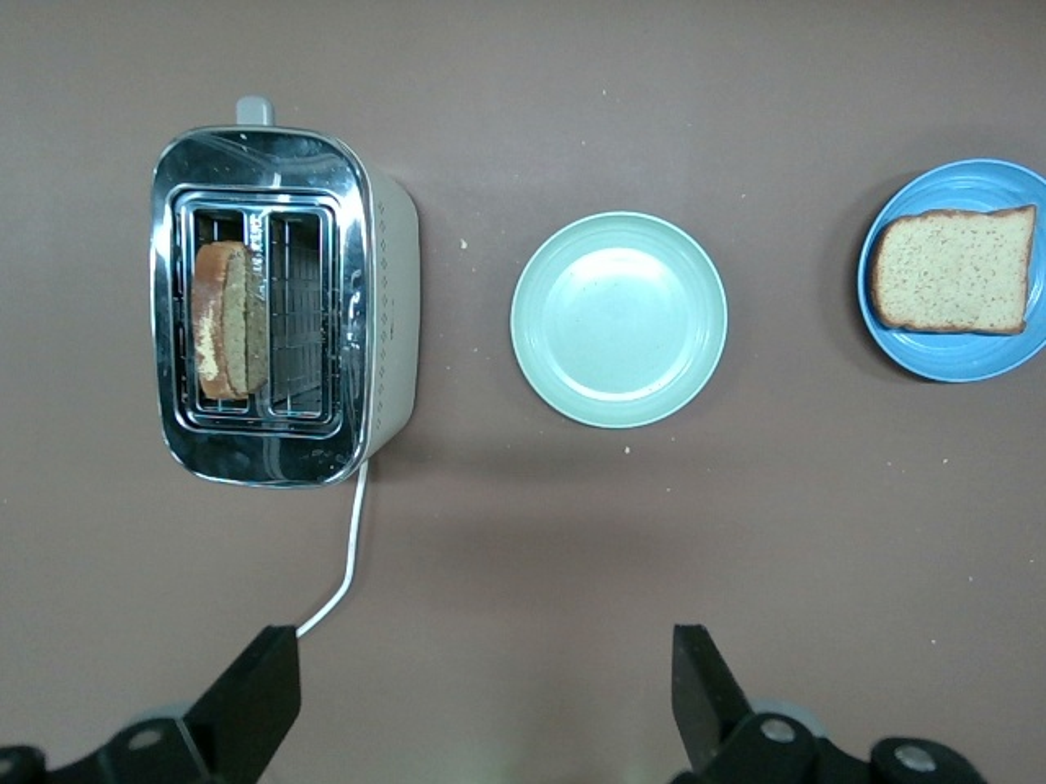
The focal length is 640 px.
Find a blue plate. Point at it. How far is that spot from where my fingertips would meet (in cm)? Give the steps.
Where the fingertips would meet: pixel (488, 638), depth ≈ 16.4 cm
Blue plate: pixel (983, 183), depth ≈ 57.0 cm
Ahead = object depth - fingertip depth = 57.0 - 16.4 = 40.6 cm
Right of the fingertips ≈ 42.3 cm
Down from the fingertips ≈ -25.8 cm
Straight-line distance = √(ahead² + right² + down²) = √(40.6² + 42.3² + (-25.8)²) = 64.1 cm
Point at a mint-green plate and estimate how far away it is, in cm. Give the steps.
Pixel: (618, 302)
Opposite edges: (510, 320), (726, 320)
Size in pixels = 726 - 510 = 216 px
Actual size ≈ 19.9 cm
Distance from the camera = focal length × actual size / size in pixels = 640 × 19.9 / 216 = 59.0 cm
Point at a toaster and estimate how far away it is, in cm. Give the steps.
Pixel: (324, 224)
Opposite edges: (285, 128), (285, 485)
Size in pixels = 485 - 128 = 357 px
Actual size ≈ 24.4 cm
Distance from the camera = focal length × actual size / size in pixels = 640 × 24.4 / 357 = 43.7 cm
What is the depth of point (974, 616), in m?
0.64
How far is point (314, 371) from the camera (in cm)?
46.3
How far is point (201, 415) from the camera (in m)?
0.44
